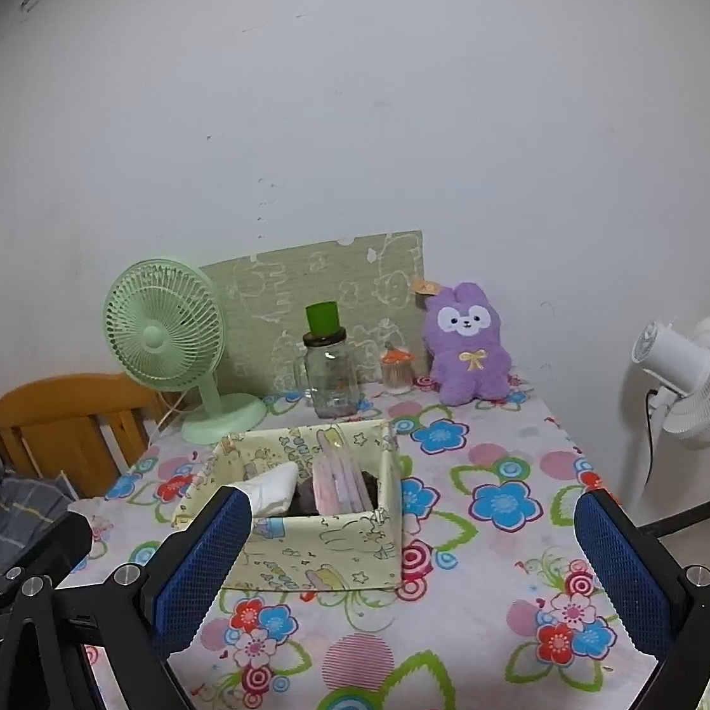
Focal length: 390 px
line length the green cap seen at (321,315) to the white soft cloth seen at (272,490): 33.9 centimetres.
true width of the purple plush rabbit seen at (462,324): 11.9 centimetres.
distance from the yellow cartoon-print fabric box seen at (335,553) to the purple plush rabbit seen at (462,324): 45.0 centimetres.
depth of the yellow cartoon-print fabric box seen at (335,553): 29.1 centimetres.
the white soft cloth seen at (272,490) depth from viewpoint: 32.0 centimetres.
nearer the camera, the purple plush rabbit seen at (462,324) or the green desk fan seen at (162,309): The green desk fan.
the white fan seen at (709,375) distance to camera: 58.8 centimetres.
